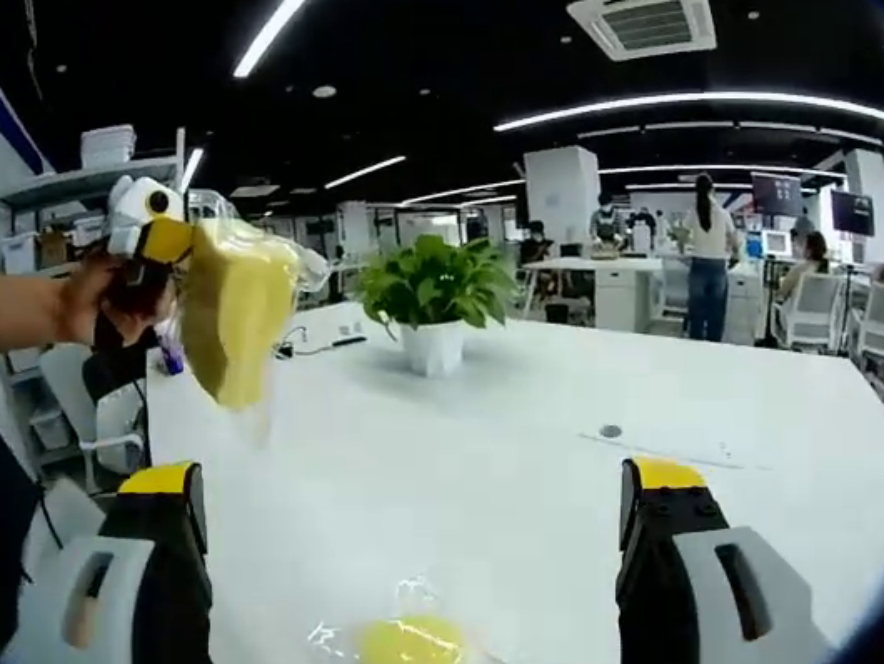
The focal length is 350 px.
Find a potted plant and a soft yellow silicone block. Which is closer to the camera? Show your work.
Potted plant: at (431, 286), depth ~ 71.3 cm
Soft yellow silicone block: at (241, 272), depth ~ 14.5 cm
Depths: 14.5 < 71.3
Answer: soft yellow silicone block
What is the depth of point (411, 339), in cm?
80.4
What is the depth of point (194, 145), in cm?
327.7
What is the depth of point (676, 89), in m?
2.342
